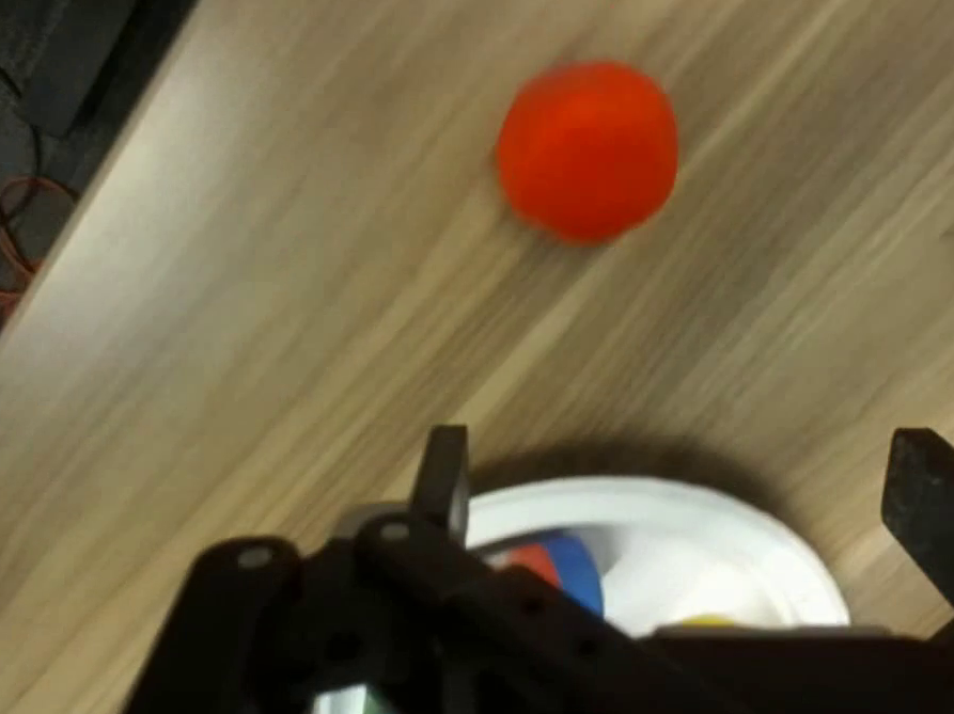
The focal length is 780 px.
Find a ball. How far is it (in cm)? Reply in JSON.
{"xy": [589, 153], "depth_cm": 17.7}
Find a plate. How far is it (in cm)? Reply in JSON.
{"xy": [743, 554], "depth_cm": 26.9}
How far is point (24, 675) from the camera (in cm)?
28.0
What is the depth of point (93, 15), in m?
1.102
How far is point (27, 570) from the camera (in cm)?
26.1
